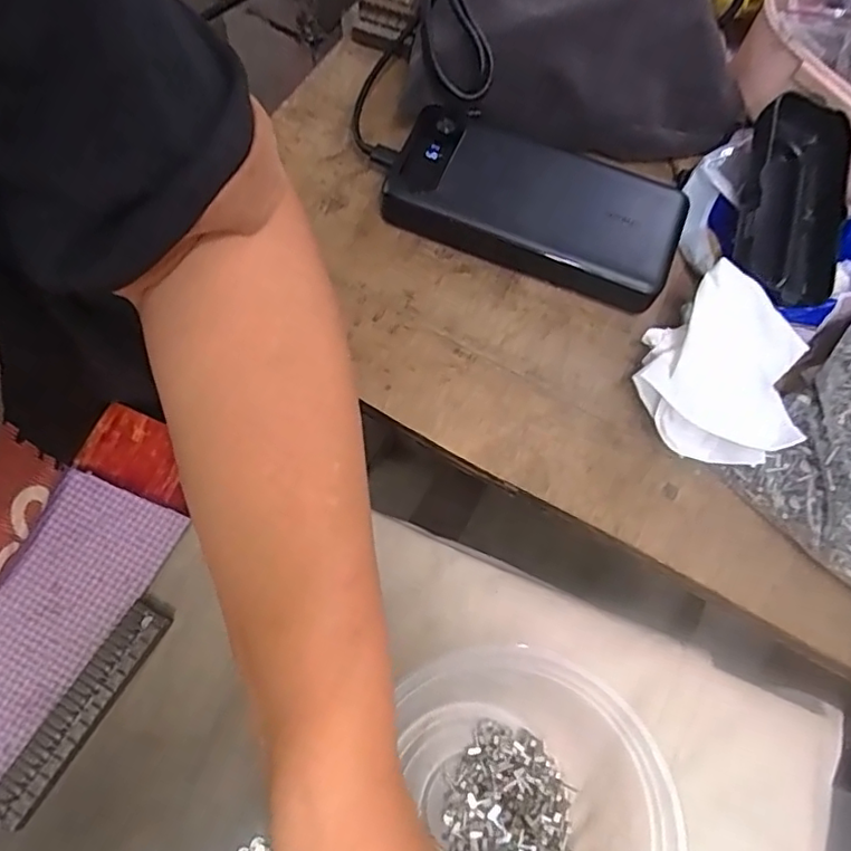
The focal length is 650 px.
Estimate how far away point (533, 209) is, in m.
0.34
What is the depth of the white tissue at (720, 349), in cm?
31.2
